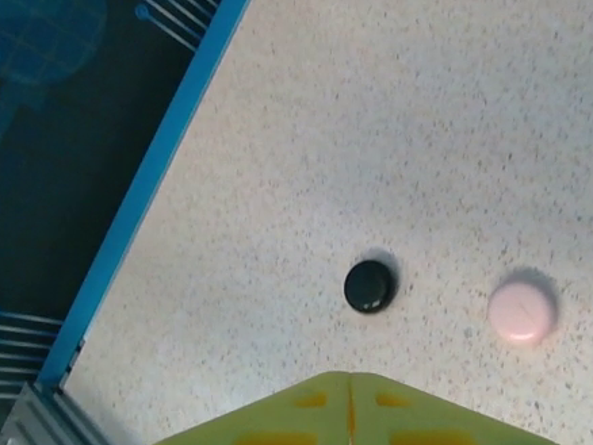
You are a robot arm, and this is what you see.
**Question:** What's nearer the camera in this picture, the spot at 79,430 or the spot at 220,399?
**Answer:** spot at 220,399

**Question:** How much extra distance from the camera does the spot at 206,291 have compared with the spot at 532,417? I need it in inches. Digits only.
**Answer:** 9.2

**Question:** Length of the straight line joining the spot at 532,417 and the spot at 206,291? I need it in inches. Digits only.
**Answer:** 14.3

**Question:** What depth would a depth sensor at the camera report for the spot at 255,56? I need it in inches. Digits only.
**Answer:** 26.8

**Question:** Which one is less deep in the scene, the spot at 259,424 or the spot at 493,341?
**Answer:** spot at 259,424

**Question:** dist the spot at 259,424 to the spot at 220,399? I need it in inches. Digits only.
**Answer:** 19.9

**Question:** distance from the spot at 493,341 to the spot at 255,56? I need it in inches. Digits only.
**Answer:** 18.2

